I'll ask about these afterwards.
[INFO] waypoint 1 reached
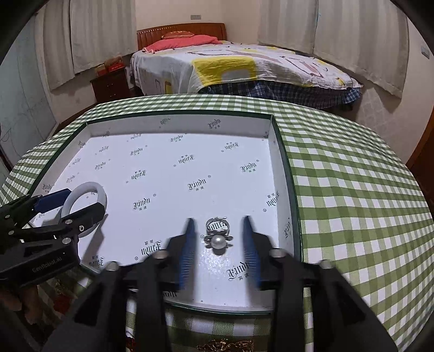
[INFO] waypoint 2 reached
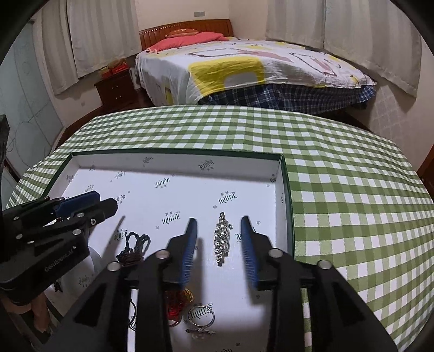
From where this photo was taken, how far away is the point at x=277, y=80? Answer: The point at x=277, y=80 has a depth from the camera of 42.6 centimetres.
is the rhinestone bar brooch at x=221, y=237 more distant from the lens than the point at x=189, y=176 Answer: no
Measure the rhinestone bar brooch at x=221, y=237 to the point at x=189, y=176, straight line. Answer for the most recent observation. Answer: The direct distance between the rhinestone bar brooch at x=221, y=237 and the point at x=189, y=176 works out to 8.2 centimetres.
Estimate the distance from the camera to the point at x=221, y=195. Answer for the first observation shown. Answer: The picture puts the point at x=221, y=195 at a depth of 15.8 centimetres.
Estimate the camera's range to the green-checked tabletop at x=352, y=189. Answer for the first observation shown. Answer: From where the picture was taken, the green-checked tabletop at x=352, y=189 is about 16.1 centimetres away.
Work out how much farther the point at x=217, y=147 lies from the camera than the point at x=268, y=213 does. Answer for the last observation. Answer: Subtracting the depth of the point at x=268, y=213 from that of the point at x=217, y=147 gives 8.9 centimetres.
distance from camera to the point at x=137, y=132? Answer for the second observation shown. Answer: The distance between the lens and the point at x=137, y=132 is 30.9 centimetres.
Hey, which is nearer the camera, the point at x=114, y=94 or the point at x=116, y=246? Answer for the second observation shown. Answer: Between the point at x=114, y=94 and the point at x=116, y=246, the one closer to the camera is the point at x=116, y=246.
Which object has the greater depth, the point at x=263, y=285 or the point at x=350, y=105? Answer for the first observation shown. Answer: Between the point at x=263, y=285 and the point at x=350, y=105, the one lying at greater depth is the point at x=350, y=105.
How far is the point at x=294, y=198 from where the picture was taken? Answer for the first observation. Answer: The camera is separated from the point at x=294, y=198 by 11.4 centimetres.
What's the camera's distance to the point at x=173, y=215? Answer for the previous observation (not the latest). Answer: Looking through the camera, the point at x=173, y=215 is about 14.4 centimetres away.
